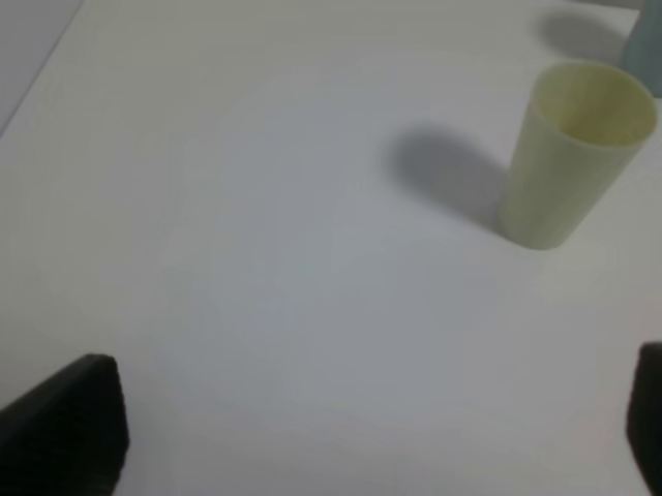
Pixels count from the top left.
1. With the gripper opened to 5 inches, will the tumbler near [571, 154] fit between the fingers? (yes/no)
yes
2. Give the true size of the tumbler near [571, 154] along its longest axis. Reply in plain English.
Along its longest axis, the tumbler near [571, 154] measures 4.6 inches.
3. Estimate depth: the tumbler near [571, 154]. Reply in plain English.
The tumbler near [571, 154] sits 12.1 inches from the camera.
